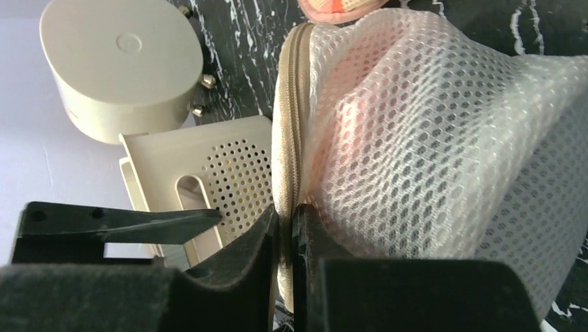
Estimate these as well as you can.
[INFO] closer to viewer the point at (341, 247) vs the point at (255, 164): point at (341, 247)
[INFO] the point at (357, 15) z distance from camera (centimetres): 23
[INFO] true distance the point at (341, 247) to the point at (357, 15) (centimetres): 19
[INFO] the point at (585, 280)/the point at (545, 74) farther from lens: point at (585, 280)
